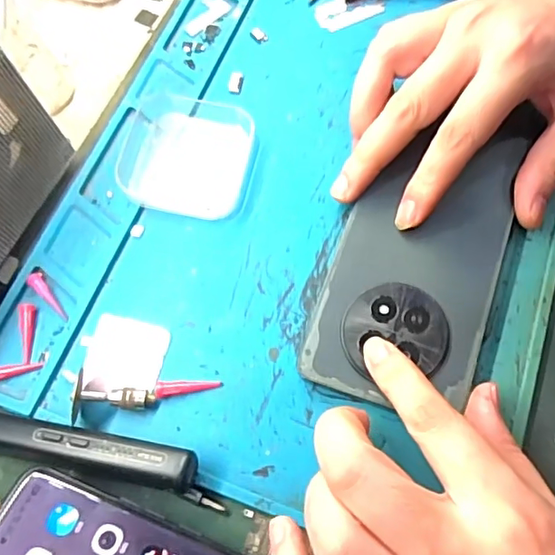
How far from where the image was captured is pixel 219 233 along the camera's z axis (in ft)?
0.905

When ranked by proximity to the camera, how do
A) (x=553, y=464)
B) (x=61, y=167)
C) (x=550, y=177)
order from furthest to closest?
(x=61, y=167)
(x=550, y=177)
(x=553, y=464)

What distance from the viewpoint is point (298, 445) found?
23.4 centimetres

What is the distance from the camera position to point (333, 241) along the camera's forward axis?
26.9cm

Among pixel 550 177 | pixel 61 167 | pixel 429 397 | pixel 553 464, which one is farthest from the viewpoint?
pixel 61 167

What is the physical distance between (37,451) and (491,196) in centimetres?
23.7

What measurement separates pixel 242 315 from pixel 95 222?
93mm

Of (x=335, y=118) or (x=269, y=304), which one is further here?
(x=335, y=118)

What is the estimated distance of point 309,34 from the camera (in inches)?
12.64

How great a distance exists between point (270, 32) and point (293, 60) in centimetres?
2.5

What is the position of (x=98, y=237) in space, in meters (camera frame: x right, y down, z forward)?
(-0.091, -0.020, 0.279)

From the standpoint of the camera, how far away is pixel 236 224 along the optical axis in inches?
10.89

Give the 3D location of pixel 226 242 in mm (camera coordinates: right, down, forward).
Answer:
(-26, -18, 274)

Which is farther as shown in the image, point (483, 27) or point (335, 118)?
point (335, 118)

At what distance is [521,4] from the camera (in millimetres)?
232

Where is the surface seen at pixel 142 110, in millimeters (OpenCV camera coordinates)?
(-75, -93, 302)

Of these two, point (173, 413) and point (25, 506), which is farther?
point (173, 413)

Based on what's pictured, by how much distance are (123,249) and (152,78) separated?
0.346ft

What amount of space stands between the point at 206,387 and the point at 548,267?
0.172 metres

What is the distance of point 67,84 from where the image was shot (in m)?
0.329

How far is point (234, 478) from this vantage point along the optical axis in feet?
0.761

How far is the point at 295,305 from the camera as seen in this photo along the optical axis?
259 mm

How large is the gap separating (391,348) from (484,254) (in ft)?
0.226
